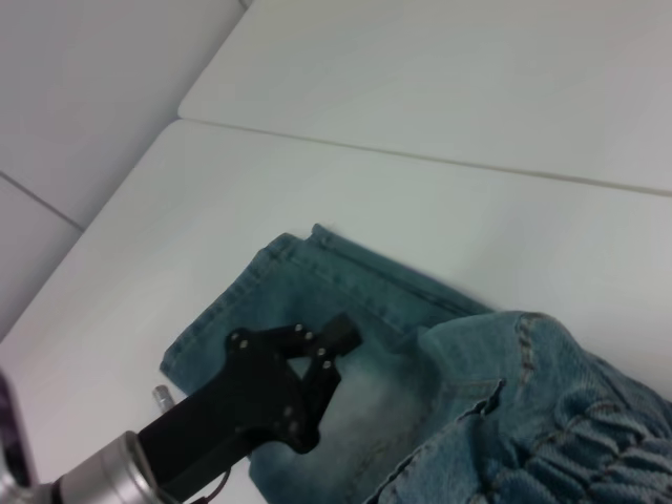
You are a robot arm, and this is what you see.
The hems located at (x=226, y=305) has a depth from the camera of 590 mm.
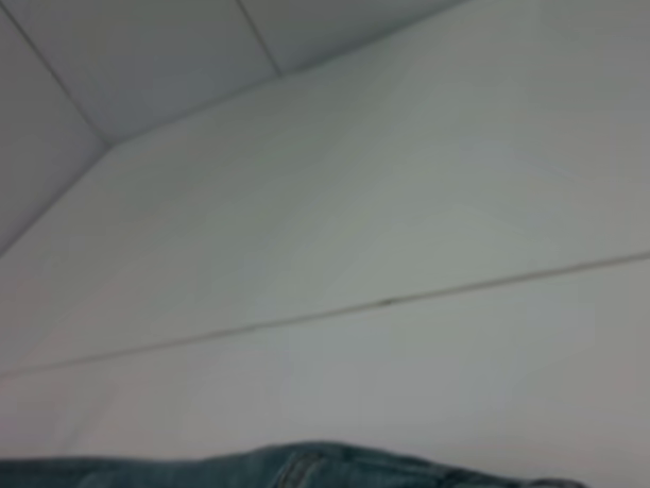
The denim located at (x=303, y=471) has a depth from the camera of 218 mm.
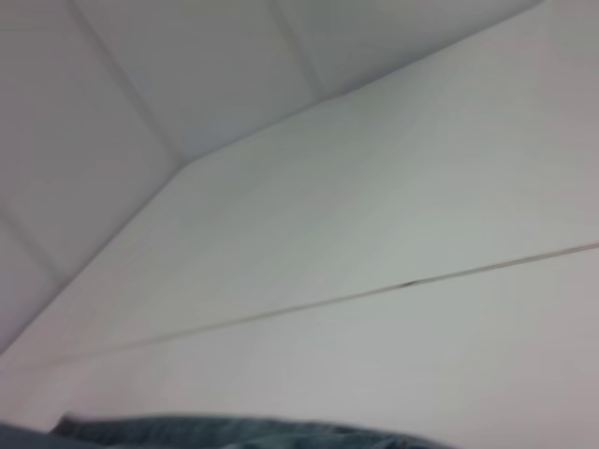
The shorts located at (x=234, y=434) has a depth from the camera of 379 mm.
